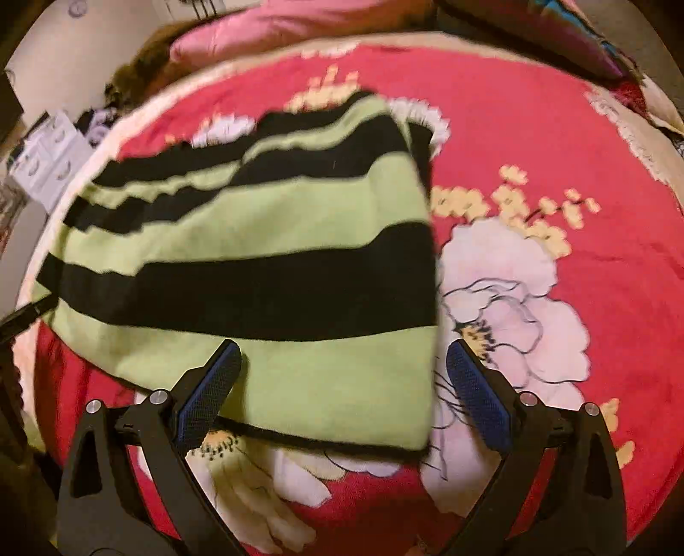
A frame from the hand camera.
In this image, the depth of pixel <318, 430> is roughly 0.08m.
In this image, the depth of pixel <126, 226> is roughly 0.18m.
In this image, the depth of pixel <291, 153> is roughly 0.15m.
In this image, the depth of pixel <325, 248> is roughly 0.12m.
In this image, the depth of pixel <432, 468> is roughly 0.08m.
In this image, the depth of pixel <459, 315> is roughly 0.12m.
